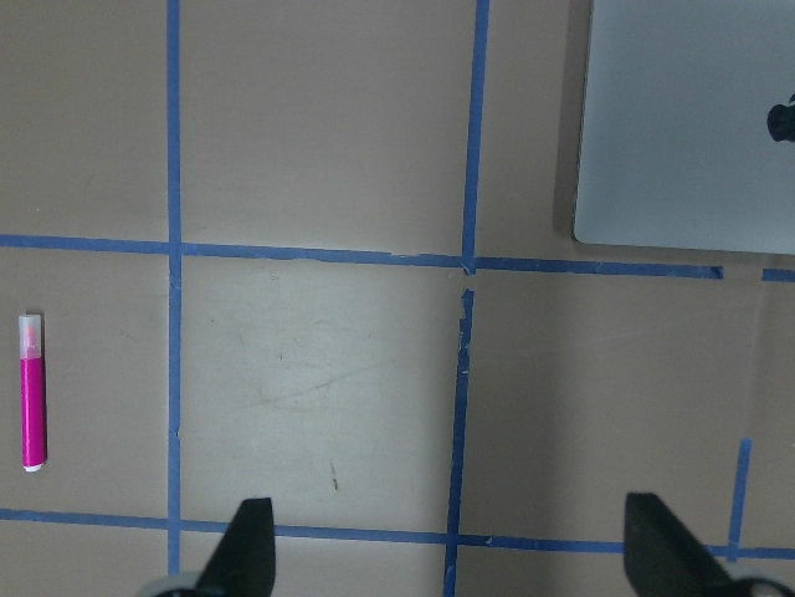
* **the magenta pen L/R:** Left
* **camera depth of the magenta pen:** 47.5 cm
